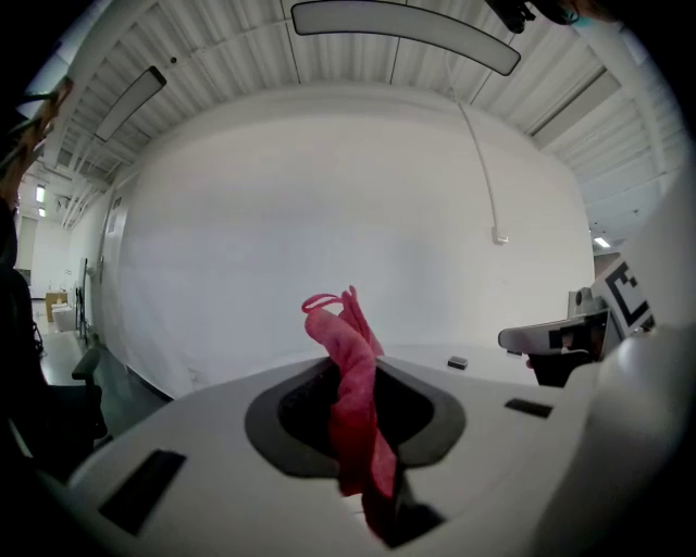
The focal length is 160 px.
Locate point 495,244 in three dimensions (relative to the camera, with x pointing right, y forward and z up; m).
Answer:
(0.787, 0.702, 0.183)

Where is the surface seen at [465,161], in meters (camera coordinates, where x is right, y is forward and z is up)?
(0.688, 0.722, 0.690)

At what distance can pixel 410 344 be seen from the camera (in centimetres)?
67.3

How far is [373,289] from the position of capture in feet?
2.234

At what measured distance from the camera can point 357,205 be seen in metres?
0.694

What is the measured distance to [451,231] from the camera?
700 mm

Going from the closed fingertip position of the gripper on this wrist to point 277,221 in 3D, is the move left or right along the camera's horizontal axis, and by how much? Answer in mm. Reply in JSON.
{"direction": "left", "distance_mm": 329}

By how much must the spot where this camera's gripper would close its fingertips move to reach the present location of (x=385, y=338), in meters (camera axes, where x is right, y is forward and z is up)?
(0.148, 0.563, -0.209)

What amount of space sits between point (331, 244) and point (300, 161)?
466 mm

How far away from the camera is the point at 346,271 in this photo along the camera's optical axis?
681 millimetres

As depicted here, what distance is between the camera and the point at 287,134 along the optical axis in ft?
2.304

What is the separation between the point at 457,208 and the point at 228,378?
4.735 feet

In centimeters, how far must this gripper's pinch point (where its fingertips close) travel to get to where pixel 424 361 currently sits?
53.0

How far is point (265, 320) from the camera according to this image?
2.174ft

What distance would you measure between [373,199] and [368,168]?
17.8 cm

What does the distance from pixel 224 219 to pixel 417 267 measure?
37.41 inches

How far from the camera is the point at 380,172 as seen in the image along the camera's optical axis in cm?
70.3

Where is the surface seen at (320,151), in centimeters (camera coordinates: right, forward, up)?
(-14.7, 70.1, 64.0)

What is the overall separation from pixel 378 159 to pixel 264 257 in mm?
724

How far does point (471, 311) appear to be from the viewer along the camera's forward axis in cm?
68.4

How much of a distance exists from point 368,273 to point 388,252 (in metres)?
0.128

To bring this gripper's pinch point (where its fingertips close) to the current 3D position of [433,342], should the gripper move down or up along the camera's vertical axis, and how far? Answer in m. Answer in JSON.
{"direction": "down", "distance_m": 0.240}
